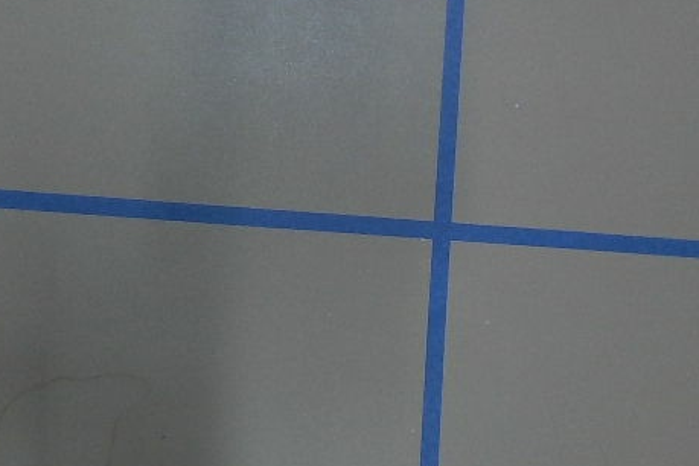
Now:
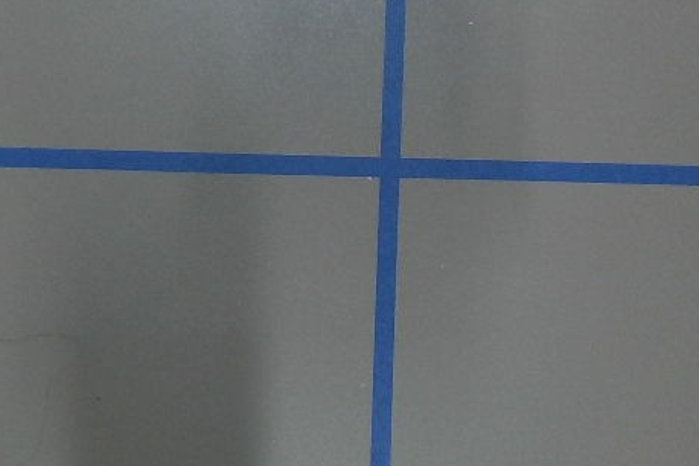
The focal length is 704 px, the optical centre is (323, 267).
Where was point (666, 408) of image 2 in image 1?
[683, 458]
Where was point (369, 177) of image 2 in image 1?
[422, 238]
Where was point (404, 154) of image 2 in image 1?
[455, 219]
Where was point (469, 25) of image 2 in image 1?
[515, 106]
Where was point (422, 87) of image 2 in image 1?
[472, 160]
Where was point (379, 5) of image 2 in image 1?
[436, 84]
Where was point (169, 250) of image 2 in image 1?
[236, 298]
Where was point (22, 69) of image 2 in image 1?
[105, 124]
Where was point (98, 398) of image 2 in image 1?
[162, 436]
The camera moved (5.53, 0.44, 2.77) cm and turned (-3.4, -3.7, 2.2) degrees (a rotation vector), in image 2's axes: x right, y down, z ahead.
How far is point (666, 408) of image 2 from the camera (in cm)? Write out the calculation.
Match in image 1: (683, 458)
Lens distortion: small
Without the rotation = (683, 458) rotated by (3.4, 3.7, -2.2) degrees = (743, 405)
Disparity in x = 743 - 666 = 77 px
Pixels from centre = 743 - 323 = 420 px
Depth = (focal length * move right - pixels from centre * move ahead) / disparity = (704 * 5.53 - 420 * 2.77) / 77 = (3893.12 - 1163.4) / 77 = 2729.72 / 77 = 35.5 cm
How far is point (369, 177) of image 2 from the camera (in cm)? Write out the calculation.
Match in image 1: (422, 238)
Lens distortion: small
Without the rotation = (422, 238) rotated by (3.4, 3.7, -2.2) degrees = (467, 191)
Disparity in x = 467 - 369 = 98 px
Pixels from centre = 467 - 323 = 144 px
Depth = (focal length * move right - pixels from centre * move ahead) / disparity = (704 * 5.53 - 144 * 2.77) / 98 = (3893.12 - 398.88) / 98 = 3494.24 / 98 = 35.7 cm
